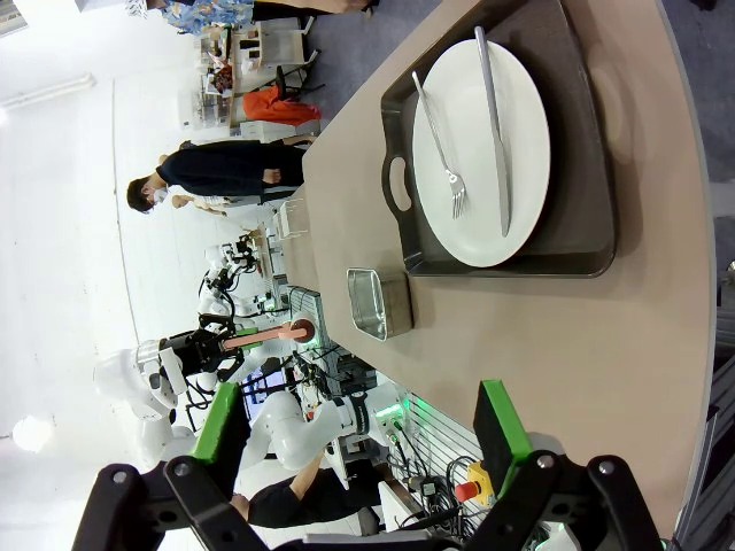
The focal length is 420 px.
camera-to-surface at (210, 45) distance = 376 centimetres.
camera-to-plate near (467, 138) distance = 46 centimetres.
camera-to-table near (620, 379) distance = 32 centimetres.
camera-to-surface at (52, 170) distance = 391 centimetres.
camera-to-surface at (107, 255) distance = 420 centimetres.
camera-to-surface at (153, 323) distance = 439 centimetres.
the surface at (95, 71) depth estimate = 396 centimetres.
Euclidean distance the table near (620, 379) to the plate near (467, 138) = 31 centimetres.
